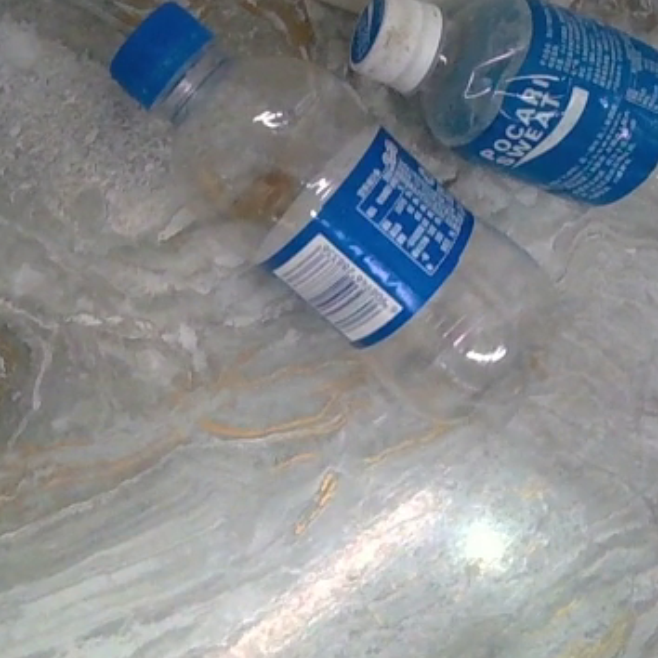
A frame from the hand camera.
Suppose a hand passes sideways just in front of the lens, blocking the blue cap at (168, 38) later than the white cap at (400, 28). From which side, right or left, did it enter? -> right
Panning which way, left or right, would bring the blue-capped bottle at (445, 305) through the centre of the view before it exits? -> right
Counting pixel columns from the left edge, does the blue cap at (168, 38) sit in a higher-numbered column than the white cap at (400, 28)? -> no
To centre the blue-capped bottle at (445, 305) in the photo, should the camera be panned right or left? -> right
